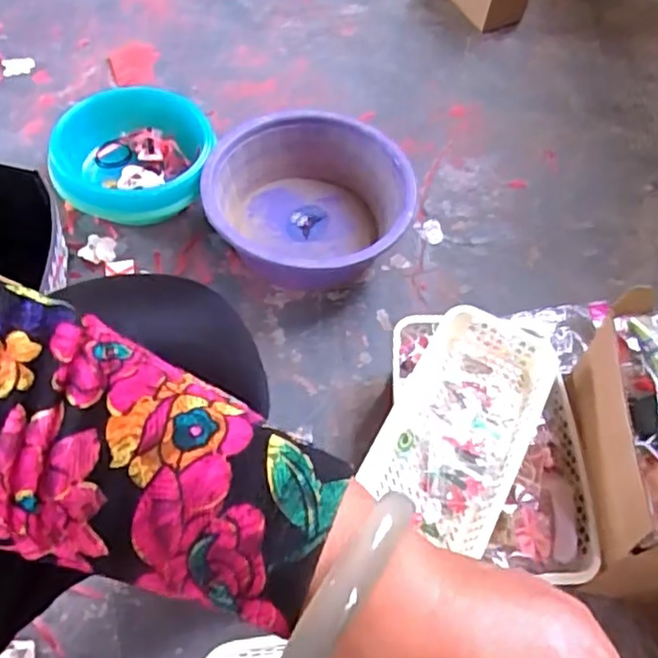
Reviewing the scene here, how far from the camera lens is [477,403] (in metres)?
0.718

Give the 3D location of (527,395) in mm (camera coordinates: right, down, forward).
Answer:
(219, 73, 745)

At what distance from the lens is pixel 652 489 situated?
1.938 feet

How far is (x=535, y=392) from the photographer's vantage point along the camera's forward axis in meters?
0.726

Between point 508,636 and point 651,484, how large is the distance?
451 mm

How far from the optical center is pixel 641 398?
0.645 metres

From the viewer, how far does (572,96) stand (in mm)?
1161

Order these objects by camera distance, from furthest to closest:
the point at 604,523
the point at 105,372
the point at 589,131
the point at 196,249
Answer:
the point at 589,131 > the point at 196,249 > the point at 604,523 > the point at 105,372

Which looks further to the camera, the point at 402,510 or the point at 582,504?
the point at 582,504

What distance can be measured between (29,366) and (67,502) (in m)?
0.053

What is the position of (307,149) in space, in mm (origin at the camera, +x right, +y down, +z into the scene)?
(-33, -273, 974)

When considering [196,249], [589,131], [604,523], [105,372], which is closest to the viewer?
[105,372]

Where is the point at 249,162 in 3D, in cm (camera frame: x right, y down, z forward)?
(-11.9, -25.0, 95.7)

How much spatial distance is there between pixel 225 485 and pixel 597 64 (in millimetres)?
1284

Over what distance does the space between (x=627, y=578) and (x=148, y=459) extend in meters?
0.608

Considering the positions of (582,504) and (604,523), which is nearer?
(604,523)

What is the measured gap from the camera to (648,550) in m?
0.608

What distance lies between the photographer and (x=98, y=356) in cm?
25.0

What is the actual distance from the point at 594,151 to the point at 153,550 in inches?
42.88

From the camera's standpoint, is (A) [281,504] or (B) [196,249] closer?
(A) [281,504]

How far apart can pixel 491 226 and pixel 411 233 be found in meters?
0.133

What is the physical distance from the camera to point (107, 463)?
8.97 inches

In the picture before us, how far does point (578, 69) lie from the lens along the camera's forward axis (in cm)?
122.1
